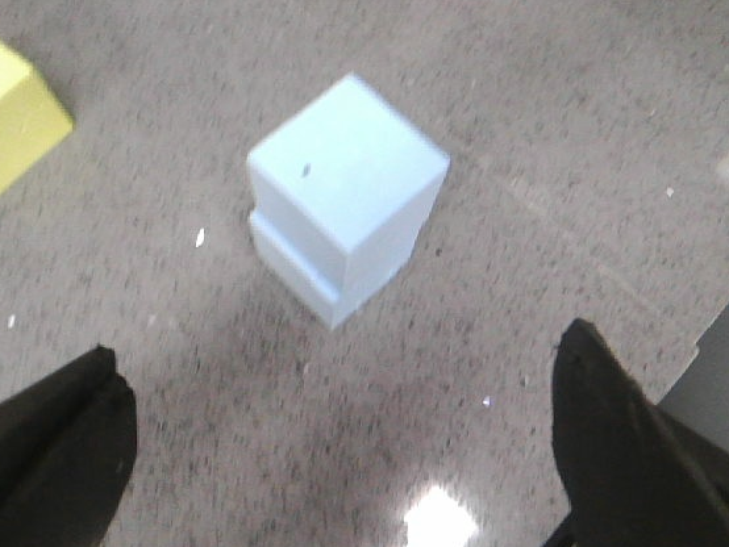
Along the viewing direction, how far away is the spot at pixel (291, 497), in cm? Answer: About 32.4 cm
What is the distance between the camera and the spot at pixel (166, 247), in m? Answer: About 0.361 m
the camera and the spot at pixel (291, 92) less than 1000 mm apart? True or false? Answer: True
